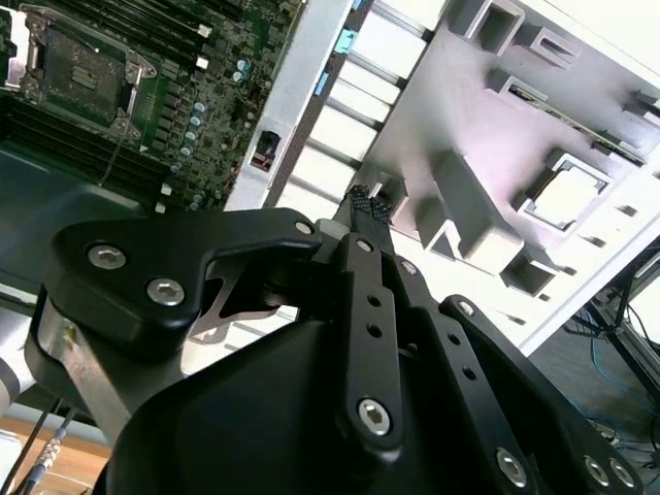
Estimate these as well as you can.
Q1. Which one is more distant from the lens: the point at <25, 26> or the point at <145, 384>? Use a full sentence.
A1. Ranking the point at <25, 26> and the point at <145, 384> by depth, the farther comes out as the point at <25, 26>.

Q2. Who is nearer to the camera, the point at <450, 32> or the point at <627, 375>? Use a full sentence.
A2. In the depth comparison of the point at <450, 32> and the point at <627, 375>, the closer one is the point at <450, 32>.

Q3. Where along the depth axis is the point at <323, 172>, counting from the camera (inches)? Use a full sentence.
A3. The camera depth at the point at <323, 172> is 14.9 in.

